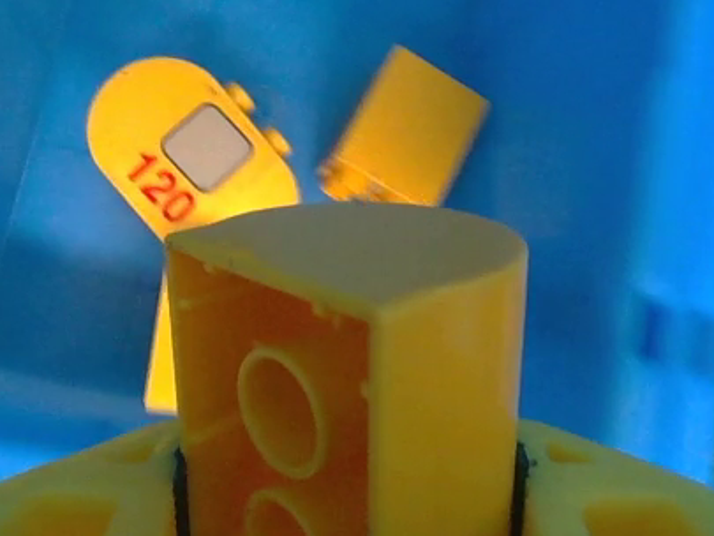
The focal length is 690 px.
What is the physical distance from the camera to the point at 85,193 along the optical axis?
0.20m

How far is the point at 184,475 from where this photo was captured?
0.247ft

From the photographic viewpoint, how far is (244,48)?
0.21 m

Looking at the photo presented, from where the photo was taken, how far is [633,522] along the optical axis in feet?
0.23

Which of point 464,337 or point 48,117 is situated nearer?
point 464,337

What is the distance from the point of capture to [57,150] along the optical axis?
0.20 m

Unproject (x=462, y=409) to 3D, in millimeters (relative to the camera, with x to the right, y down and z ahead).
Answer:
(10, 13, 65)

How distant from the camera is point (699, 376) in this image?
0.407 ft

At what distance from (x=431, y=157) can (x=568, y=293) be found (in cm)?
6.7

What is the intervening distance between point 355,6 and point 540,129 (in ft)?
0.28

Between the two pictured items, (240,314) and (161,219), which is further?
(161,219)

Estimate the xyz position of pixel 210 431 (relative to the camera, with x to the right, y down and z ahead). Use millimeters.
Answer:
(-16, 18, 77)

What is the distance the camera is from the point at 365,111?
7.54 inches

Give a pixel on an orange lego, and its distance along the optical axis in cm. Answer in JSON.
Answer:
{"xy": [349, 402], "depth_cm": 6.6}

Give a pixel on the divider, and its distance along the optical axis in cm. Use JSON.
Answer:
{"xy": [568, 52], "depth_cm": 16.4}

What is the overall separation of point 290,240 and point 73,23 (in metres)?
0.16

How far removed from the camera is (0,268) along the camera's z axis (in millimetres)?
195

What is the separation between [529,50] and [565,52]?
20 millimetres

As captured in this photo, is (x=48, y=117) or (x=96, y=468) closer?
(x=96, y=468)
